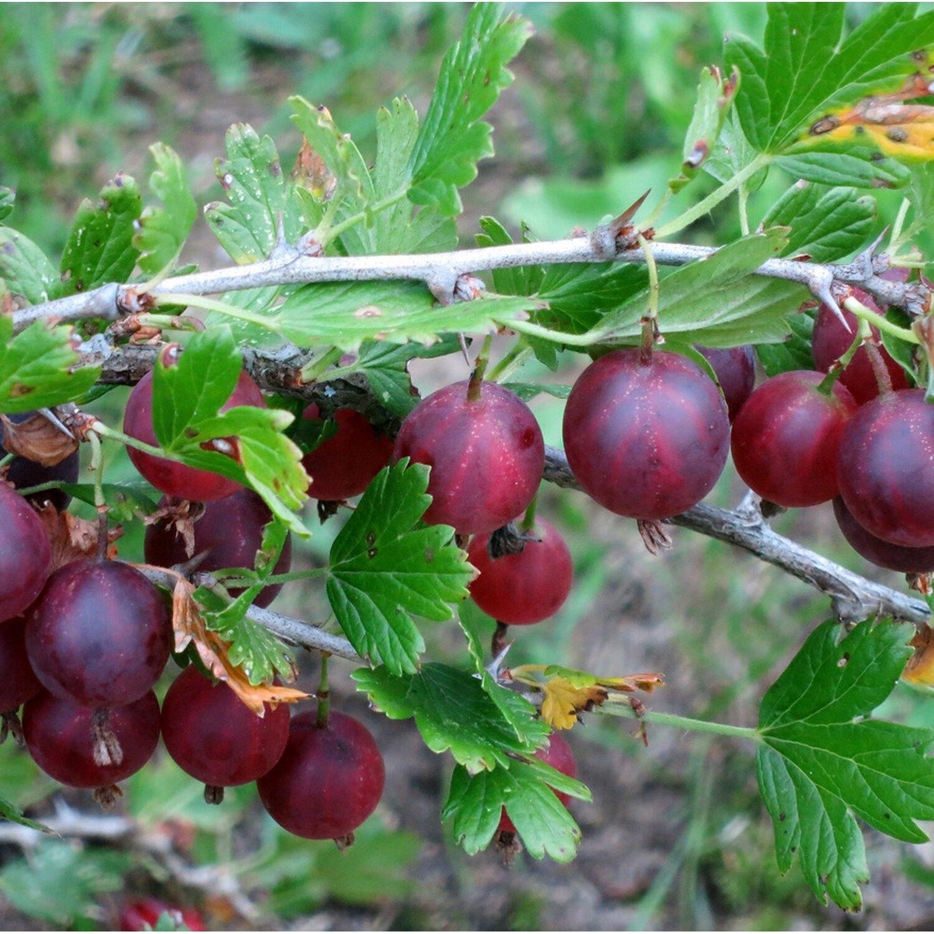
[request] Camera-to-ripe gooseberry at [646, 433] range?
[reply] about 15.2 centimeters
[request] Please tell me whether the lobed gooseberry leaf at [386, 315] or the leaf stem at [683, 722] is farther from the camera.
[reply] the leaf stem
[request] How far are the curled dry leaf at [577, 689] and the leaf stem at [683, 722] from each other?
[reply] about 2.0 centimeters
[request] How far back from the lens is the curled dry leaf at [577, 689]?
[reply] about 17.5 centimeters
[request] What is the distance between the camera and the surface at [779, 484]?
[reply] about 16.9 centimeters
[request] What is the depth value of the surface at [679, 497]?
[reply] about 15.5 centimeters
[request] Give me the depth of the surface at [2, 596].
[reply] about 15.0 centimeters
